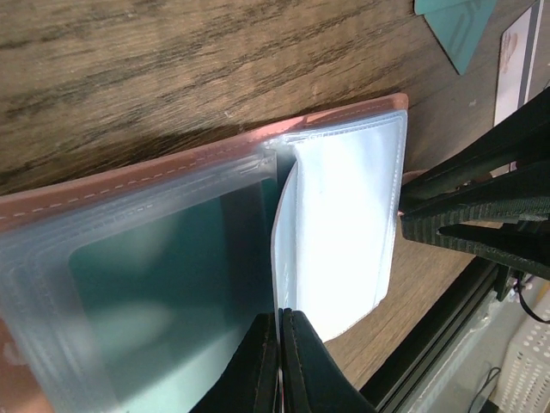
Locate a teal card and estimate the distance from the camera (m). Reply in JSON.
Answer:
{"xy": [155, 283], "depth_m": 0.091}

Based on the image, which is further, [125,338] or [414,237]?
[414,237]

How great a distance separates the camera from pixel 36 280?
2.78 inches

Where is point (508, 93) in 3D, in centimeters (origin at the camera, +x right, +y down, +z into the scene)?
(15.3, -7.7, 22.1)

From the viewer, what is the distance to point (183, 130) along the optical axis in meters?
0.086

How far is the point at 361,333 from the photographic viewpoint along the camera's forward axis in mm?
197

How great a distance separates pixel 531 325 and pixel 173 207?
2.516 feet

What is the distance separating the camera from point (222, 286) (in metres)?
0.108

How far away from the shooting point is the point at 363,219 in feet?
0.457

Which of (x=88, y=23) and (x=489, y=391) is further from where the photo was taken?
(x=489, y=391)

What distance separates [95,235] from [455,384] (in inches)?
18.77

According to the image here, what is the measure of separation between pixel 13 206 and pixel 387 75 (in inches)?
5.00

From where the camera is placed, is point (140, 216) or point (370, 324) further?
point (370, 324)

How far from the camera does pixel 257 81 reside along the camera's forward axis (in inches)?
3.73

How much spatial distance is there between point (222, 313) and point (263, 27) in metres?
0.088

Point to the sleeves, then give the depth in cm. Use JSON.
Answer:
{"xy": [344, 214], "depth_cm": 13.0}

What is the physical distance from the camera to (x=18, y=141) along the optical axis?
65 millimetres

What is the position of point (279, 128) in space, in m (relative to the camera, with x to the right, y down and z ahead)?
(0.000, -0.025, 0.105)

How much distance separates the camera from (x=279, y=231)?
0.362 ft
